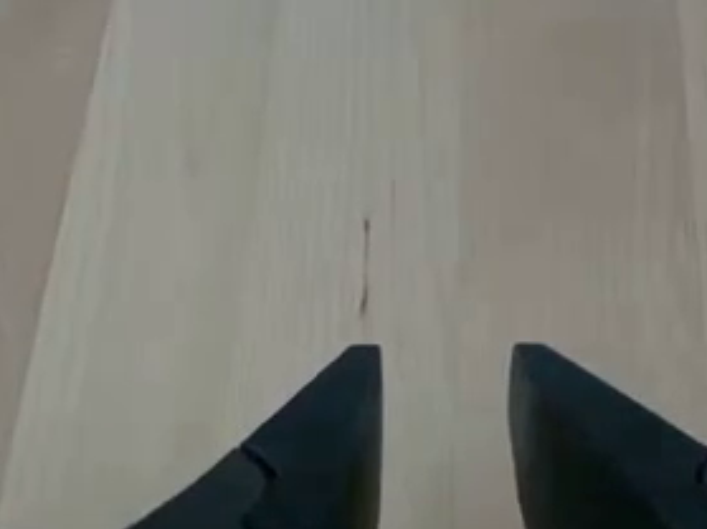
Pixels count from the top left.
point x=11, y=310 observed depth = 7.3 in
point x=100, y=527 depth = 6.5 in
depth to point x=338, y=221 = 7.1 in
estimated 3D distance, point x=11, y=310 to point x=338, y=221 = 3.1 in
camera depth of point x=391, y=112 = 7.4 in
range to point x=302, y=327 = 6.8 in
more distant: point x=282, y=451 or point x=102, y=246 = point x=102, y=246
